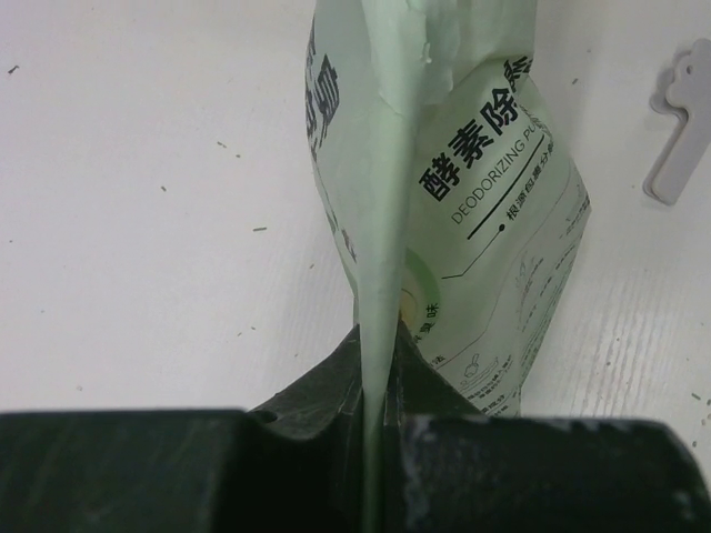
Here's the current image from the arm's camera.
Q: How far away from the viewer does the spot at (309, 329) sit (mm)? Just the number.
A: 358
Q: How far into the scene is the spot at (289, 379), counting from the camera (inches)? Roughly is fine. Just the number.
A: 14
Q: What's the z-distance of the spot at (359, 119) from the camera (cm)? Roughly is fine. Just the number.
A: 11
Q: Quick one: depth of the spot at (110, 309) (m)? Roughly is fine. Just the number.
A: 0.41
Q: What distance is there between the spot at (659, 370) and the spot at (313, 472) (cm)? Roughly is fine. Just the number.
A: 31
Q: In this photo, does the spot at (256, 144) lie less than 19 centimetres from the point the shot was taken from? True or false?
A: False.
